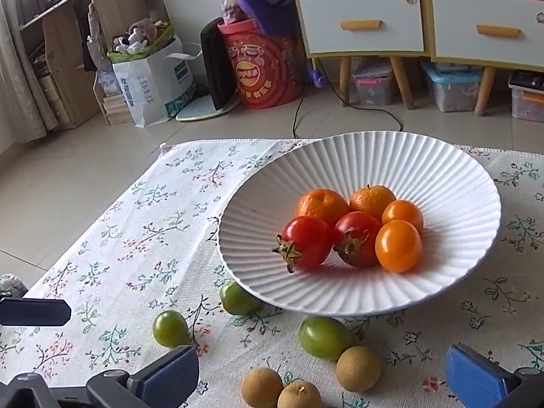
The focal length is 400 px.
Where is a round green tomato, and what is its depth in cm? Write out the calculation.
Position in the image: (323, 338)
Edge pixels: (301, 325), (347, 348)
Size in pixels = √((347 − 301)² + (348 − 325)²) = 51 px
Real size ≈ 3.2 cm
Depth = focal length × real size / size in pixels = 400 × 3.2 / 51 = 25.1 cm
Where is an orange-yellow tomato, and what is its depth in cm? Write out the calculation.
Position in the image: (397, 241)
Edge pixels: (398, 220), (398, 272)
Size in pixels = 272 − 220 = 52 px
Real size ≈ 3.3 cm
Depth = focal length × real size / size in pixels = 400 × 3.3 / 52 = 25.4 cm
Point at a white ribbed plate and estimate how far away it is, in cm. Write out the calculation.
Position in the image: (457, 198)
Edge pixels: (218, 248), (500, 201)
Size in pixels = √((500 − 218)² + (248 − 201)²) = 286 px
Real size ≈ 20.1 cm
Depth = focal length × real size / size in pixels = 400 × 20.1 / 286 = 28.1 cm
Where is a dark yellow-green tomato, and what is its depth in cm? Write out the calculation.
Position in the image: (237, 302)
Edge pixels: (220, 288), (252, 313)
Size in pixels = √((252 − 220)² + (313 − 288)²) = 41 px
Real size ≈ 2.8 cm
Depth = focal length × real size / size in pixels = 400 × 2.8 / 41 = 27.3 cm
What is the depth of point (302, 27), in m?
1.06
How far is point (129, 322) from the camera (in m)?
0.30
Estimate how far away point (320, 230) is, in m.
0.26
